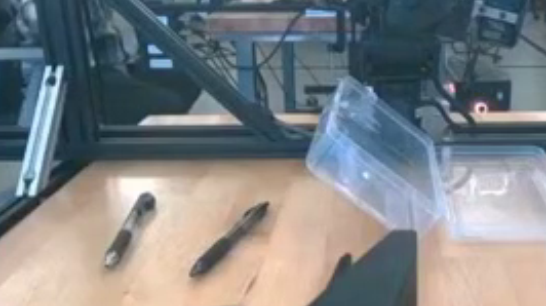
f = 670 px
Prompt: Please compute the straight-line distance between pixel <191, 298> and pixel <454, 25>.
a. 7.3 inches
b. 12.2 inches
Response: b

Prompt: I'd like the distance from the camera to pixel <512, 208>.
a. 45.1 inches
b. 87.1 inches
c. 168.1 inches
d. 23.4 inches
Response: d

Prompt: Between pixel <208, 138> and pixel <450, 163>, what's the distance?
a. 5.9 inches
b. 3.1 inches
c. 21.5 inches
d. 11.2 inches
Response: d

Prompt: What is the depth value of pixel <450, 163>?
a. 28.5 inches
b. 17.0 inches
c. 6.0 inches
d. 10.1 inches
Response: a

Prompt: what depth is pixel <448, 220> at
a. 10.9 inches
b. 5.2 inches
c. 2.5 inches
d. 22.9 inches
Response: d

Prompt: Find the distance between pixel <191, 298> and the camera.
a. 12.1 inches
b. 19.5 inches
Response: b

